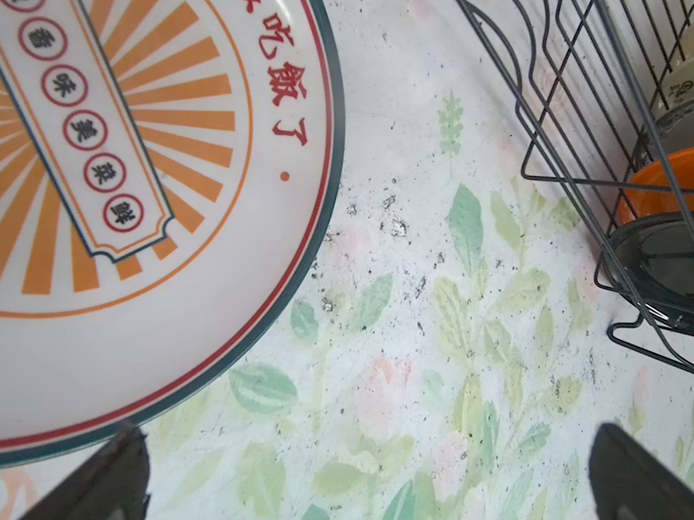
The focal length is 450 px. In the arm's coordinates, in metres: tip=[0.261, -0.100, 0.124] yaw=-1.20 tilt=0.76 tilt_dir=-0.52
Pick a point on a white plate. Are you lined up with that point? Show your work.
White plate: pixel (25, 124)
Spot straight below the gripper: (240, 356)
Gap right in the image: about -0.056 m
Gap up in the image: about 0.070 m
Image right, in the arm's axes = (cos(yaw), sin(yaw)) = (cos(-1.20), sin(-1.20)) = (0.362, -0.932)
Image up, in the arm's axes = (-sin(yaw), cos(yaw)) = (0.932, 0.362)
Move = gap right * image right + gap up * image up = -0.056 * (0.362, -0.932) + 0.070 * (0.932, 0.362) = (0.045, 0.078) m
New position = tip + move = (0.261, -0.100) + (0.045, 0.078) = (0.306, -0.022) m
Distance to move = sqrt(0.045^2 + 0.078^2) = 0.090 m
Lined up (within 0.02 m)? 0.090 >= 0.02, so no
